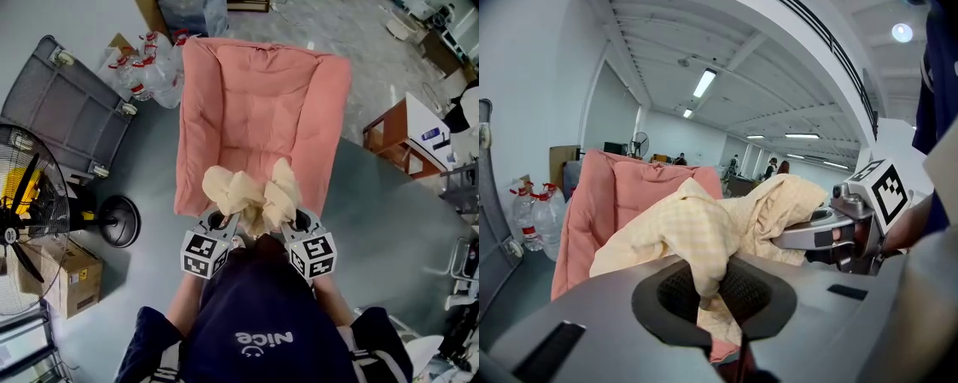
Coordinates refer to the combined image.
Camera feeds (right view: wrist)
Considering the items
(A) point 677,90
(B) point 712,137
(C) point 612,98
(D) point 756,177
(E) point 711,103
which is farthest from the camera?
(D) point 756,177

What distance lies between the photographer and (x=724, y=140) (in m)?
5.619

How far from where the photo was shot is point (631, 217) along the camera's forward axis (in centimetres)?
49.6

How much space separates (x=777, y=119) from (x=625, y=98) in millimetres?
4582

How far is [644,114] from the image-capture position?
441.7cm

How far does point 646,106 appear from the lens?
172.54 inches

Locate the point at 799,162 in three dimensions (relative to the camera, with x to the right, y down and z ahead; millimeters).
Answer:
(4421, -1589, 6453)

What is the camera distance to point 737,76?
1829mm

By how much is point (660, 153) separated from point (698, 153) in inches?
69.48

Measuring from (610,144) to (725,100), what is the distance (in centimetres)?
332.0

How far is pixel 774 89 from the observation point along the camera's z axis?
2206mm

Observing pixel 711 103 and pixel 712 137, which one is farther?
pixel 712 137

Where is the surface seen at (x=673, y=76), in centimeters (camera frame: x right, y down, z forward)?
(-104.6, -285.0, 240.3)

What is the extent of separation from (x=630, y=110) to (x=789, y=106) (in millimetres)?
4697

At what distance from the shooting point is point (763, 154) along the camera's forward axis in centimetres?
603.4

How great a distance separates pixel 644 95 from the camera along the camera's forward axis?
3.467 metres

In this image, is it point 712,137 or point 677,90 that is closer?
point 677,90
